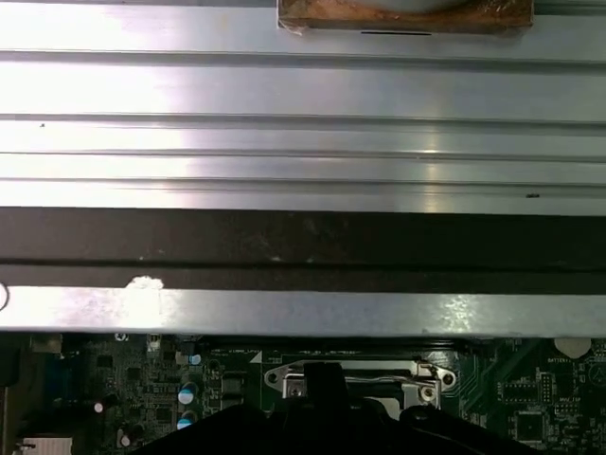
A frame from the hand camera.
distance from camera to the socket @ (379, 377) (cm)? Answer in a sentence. The socket @ (379, 377) has a depth from the camera of 19.7 centimetres.
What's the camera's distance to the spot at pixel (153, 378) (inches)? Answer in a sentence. The distance from the camera to the spot at pixel (153, 378) is 7.9 inches.
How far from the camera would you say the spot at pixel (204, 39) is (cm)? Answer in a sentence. From the viewpoint of this photo, the spot at pixel (204, 39) is 23.5 centimetres away.
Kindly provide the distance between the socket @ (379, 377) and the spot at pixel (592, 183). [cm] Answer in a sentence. The direct distance between the socket @ (379, 377) and the spot at pixel (592, 183) works out to 19.1 centimetres.
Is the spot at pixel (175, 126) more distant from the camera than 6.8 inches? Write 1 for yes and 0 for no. 1
